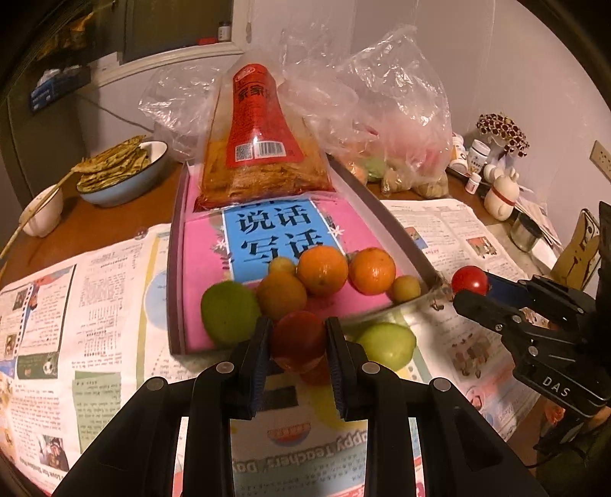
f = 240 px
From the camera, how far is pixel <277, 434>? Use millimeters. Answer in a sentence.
Relative to the camera, pixel <277, 434> sits at a depth of 132mm.

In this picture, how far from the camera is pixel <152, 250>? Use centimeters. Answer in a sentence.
In camera coordinates, pixel <152, 250> has a depth of 23.3cm.

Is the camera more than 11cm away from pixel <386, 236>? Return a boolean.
True

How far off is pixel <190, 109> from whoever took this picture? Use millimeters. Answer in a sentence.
From the viewpoint of this photo, pixel <190, 109> is 319mm away.

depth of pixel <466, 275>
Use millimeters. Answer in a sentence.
Seen from the camera, pixel <466, 275> lies at a depth of 134mm.

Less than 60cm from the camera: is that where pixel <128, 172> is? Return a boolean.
True

